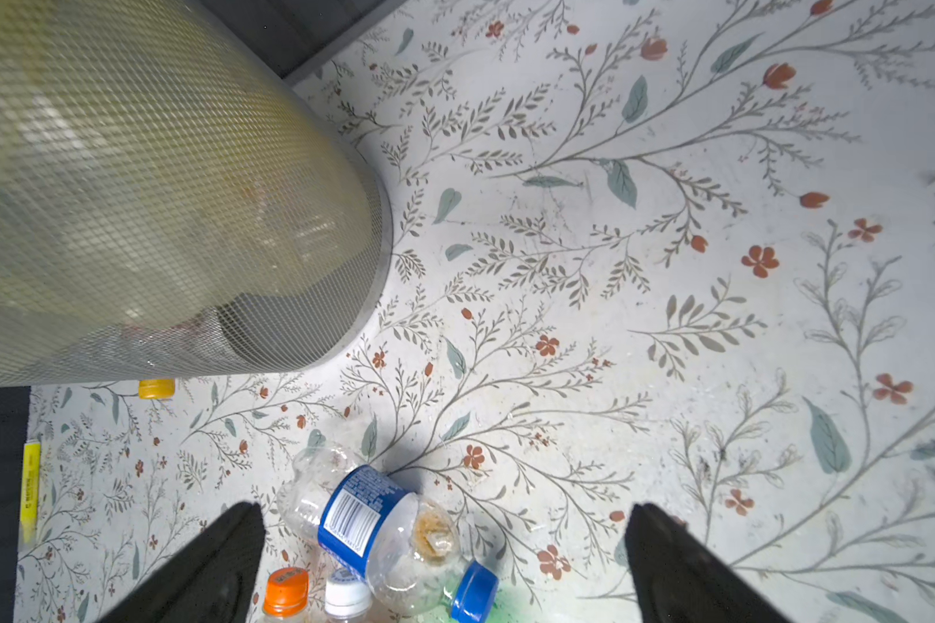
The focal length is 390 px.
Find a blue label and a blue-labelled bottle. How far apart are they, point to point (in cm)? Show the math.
Blue label: at (368, 495), depth ≈ 25.4 cm
Blue-labelled bottle: at (387, 531), depth ≈ 23.7 cm
Offset across the image ≈ 2.0 cm
Depth offset = 25.4 - 23.7 = 1.7 cm
Total distance = √(offset across the image² + depth offset²) = √(2.0² + 1.7²) = 2.6 cm
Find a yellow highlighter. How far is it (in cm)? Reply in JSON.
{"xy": [29, 483], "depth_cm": 52.5}
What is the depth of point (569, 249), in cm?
26.8
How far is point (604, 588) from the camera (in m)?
0.228
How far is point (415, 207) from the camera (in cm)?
33.2
